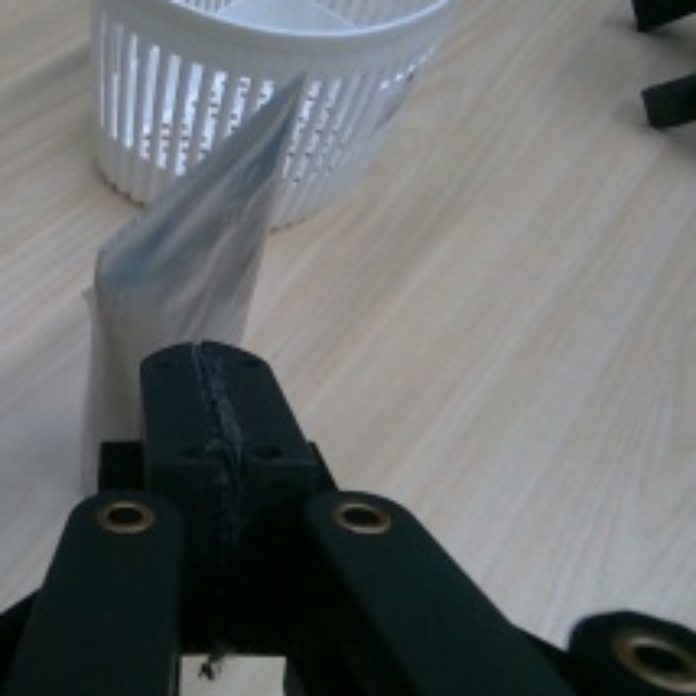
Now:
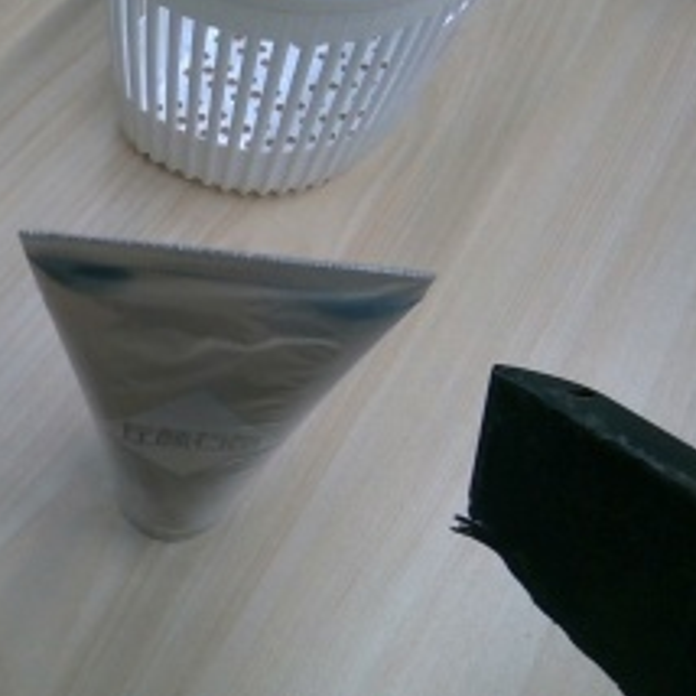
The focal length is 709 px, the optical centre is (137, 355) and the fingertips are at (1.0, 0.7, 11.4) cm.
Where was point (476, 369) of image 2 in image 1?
[394, 408]
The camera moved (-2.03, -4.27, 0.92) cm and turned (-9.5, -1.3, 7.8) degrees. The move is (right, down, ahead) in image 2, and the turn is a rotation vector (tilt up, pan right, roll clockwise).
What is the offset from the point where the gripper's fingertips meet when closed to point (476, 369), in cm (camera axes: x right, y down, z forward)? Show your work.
In image 1: (394, 408)
Lens distortion: small
Corrected for the turn = (394, 408) rotated by (9.5, 1.3, -7.8) degrees = (411, 253)
Disparity in y = 253 - 369 = -116 px
Pixels from centre = 253 - 355 = -102 px
Depth = (focal length · move down - pixels from centre · move ahead) / disparity = (709 · (-4.27) - (-102) · 0.92) / (-116) = (-3027.43 - (-93.84)) / (-116) = -2933.59 / (-116) = 25.3 cm
Right of the camera = (x - centre x) · depth / focal length = (476 - 137) · 25.3 / 709 = 12.1 cm
Down from the camera = (y - centre y) · depth / focal length = (369 - 355) · 25.3 / 709 = 0.5 cm
Offset = (right, down, depth) - fingertips = (12.1, 0.5, 25.3) - (1.0, 0.7, 11.4) = (11.1, -0.2, 13.9) cm
Is that point where the fingertips would close? no
